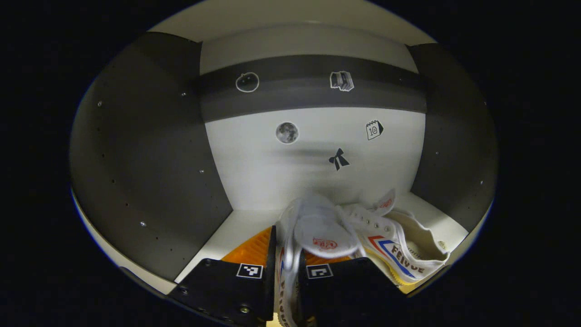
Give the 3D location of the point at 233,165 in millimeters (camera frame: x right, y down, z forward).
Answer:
(-108, 2, 269)

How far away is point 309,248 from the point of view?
0.092 m

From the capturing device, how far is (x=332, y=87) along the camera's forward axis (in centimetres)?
20.0

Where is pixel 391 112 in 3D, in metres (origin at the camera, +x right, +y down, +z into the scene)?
(0.196, -0.115, 0.209)

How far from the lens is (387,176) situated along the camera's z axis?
27.1cm

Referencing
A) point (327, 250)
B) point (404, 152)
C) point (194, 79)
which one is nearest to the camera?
point (327, 250)

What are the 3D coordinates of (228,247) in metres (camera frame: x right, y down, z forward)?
(-0.100, 0.154, 0.188)

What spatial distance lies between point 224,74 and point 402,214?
0.359m

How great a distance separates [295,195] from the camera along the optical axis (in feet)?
0.972

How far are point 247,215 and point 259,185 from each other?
0.089 m

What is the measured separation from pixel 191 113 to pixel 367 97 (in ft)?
1.002

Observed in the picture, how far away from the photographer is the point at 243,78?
0.195 meters

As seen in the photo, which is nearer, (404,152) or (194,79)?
(194,79)

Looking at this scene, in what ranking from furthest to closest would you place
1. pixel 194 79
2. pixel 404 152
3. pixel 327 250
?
1. pixel 404 152
2. pixel 194 79
3. pixel 327 250

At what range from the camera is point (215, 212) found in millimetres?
249

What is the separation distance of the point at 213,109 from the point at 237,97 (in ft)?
0.174

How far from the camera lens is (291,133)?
23.8cm

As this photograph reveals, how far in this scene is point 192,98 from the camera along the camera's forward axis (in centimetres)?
18.6

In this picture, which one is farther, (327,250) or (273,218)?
(273,218)

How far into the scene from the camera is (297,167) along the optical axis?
266 mm

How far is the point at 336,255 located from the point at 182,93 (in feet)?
0.981

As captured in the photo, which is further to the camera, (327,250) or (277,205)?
(277,205)

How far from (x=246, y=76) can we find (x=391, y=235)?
322mm
